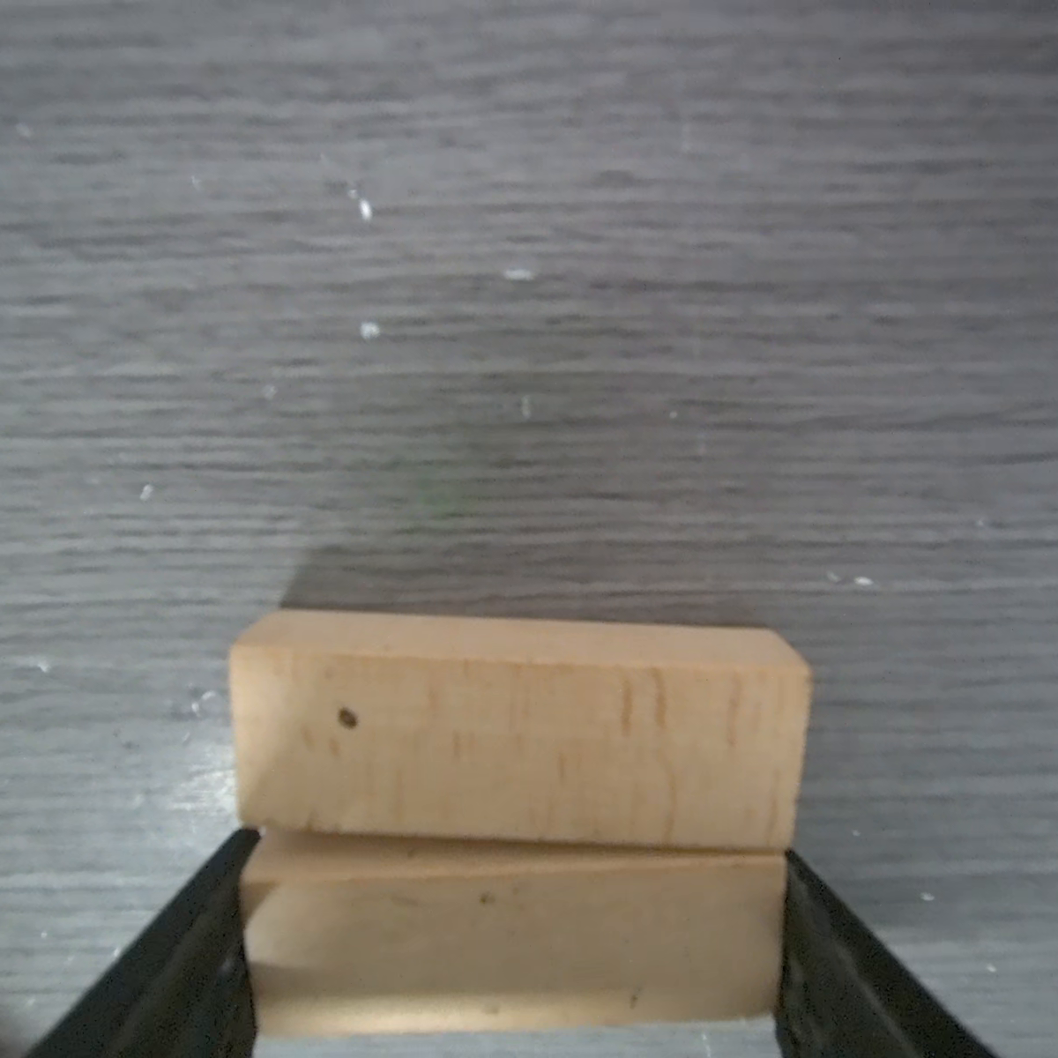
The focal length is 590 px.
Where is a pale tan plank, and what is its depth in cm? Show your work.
Position in the image: (509, 944)
Endpoints: (246, 934), (781, 947)
Size in pixels = sqrt((781 - 246)**2 + (947 - 934)**2) = 535 px
Actual size ~ 6.9 cm
Depth = focal length * actual size / size in pixels = 590 * 6.9 / 535 = 7.6 cm
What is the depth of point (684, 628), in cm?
8.7
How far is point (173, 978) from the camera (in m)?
0.066
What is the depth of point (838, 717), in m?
0.091
